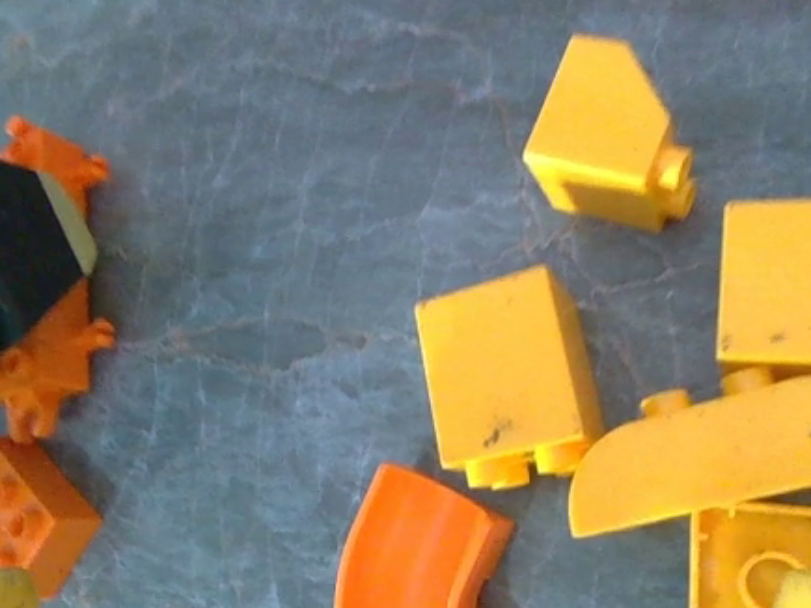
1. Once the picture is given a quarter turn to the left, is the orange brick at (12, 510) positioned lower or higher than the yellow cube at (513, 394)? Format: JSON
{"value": "lower"}
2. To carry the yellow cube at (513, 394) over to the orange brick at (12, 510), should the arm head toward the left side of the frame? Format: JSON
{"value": "yes"}
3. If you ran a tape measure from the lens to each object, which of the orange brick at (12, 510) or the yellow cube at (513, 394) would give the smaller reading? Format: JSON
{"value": "the yellow cube"}
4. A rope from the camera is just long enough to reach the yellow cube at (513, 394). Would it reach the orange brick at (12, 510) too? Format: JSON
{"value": "no"}
